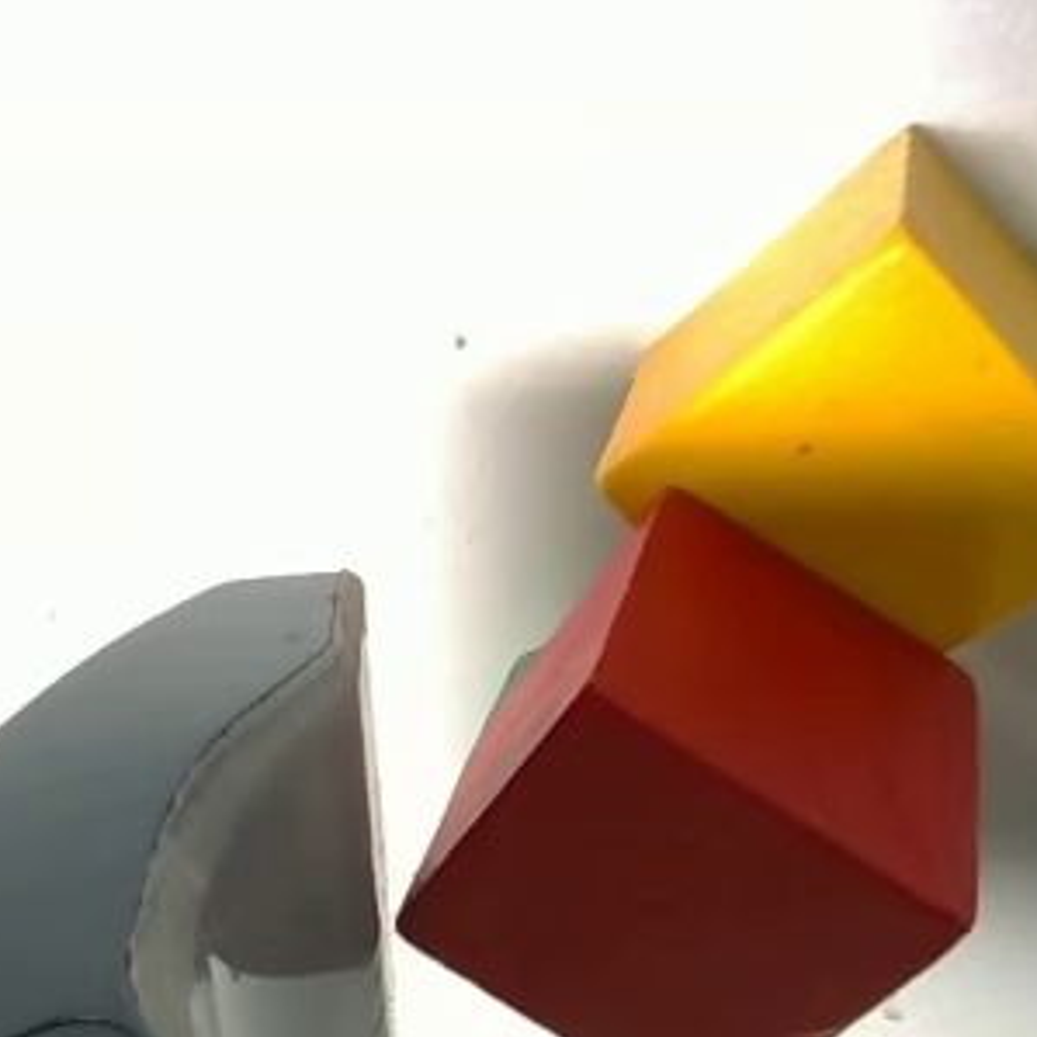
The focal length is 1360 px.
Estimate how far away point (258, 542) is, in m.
0.217
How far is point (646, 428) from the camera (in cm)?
14.6
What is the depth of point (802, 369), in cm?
13.3
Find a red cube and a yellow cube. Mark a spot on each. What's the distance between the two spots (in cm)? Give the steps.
Red cube: pixel (702, 847), depth ≈ 12.2 cm
Yellow cube: pixel (889, 397), depth ≈ 13.2 cm
Offset in the image plane ≈ 4.8 cm
Depth offset = 13.2 − 12.2 = 1.0 cm
Distance = √(offset in the image plane² + depth offset²) = √(4.8² + 1.0²) = 4.9 cm
